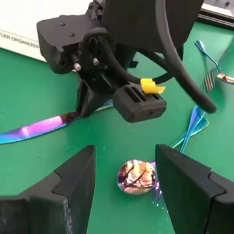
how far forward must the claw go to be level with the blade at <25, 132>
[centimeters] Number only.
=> 16.4
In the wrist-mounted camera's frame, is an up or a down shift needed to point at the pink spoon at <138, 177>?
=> down
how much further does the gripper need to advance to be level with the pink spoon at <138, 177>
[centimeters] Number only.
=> 11.5
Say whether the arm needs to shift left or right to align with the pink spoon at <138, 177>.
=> right
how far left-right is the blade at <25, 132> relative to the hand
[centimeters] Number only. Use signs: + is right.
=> -12.3
